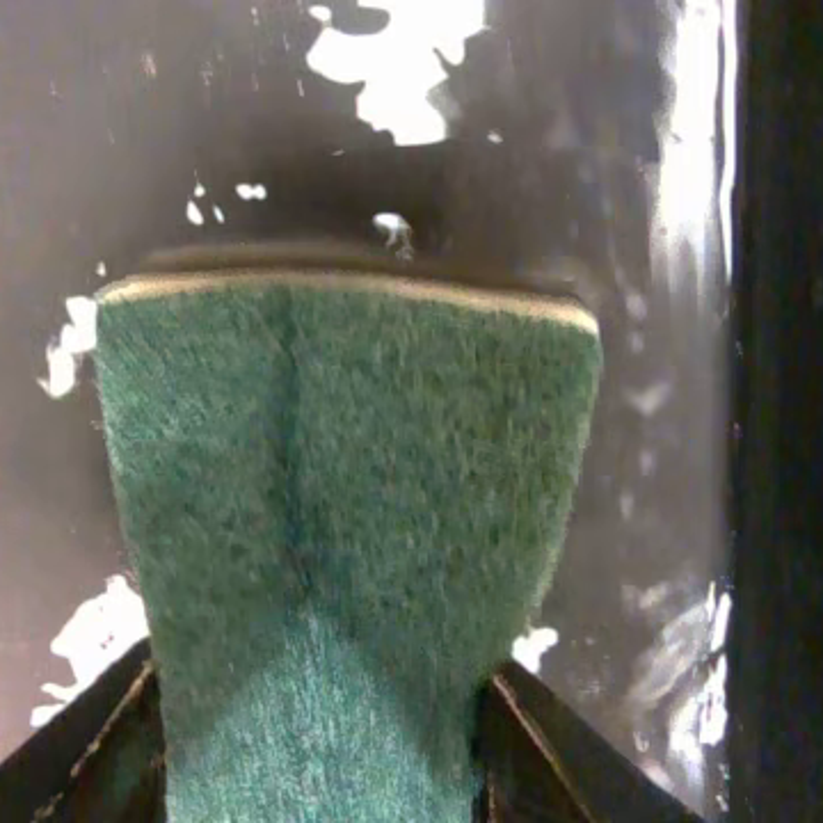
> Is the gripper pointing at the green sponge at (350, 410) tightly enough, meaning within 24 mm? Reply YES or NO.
NO
